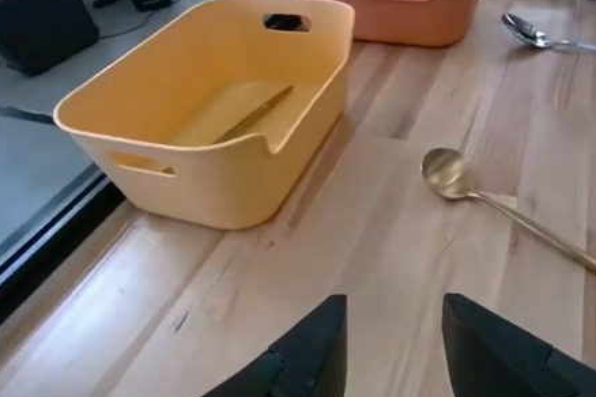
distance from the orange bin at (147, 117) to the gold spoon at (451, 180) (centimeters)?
Estimated: 23.5 cm.
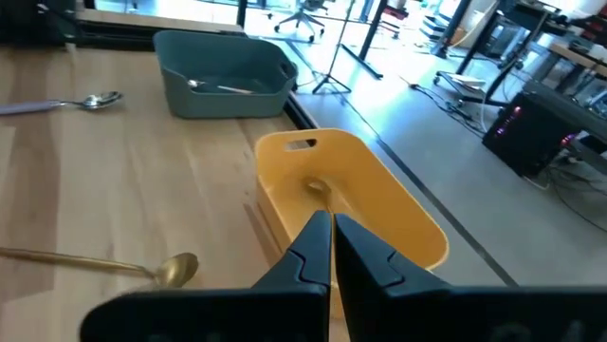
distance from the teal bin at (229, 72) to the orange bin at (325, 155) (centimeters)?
Estimated: 27.6 cm.
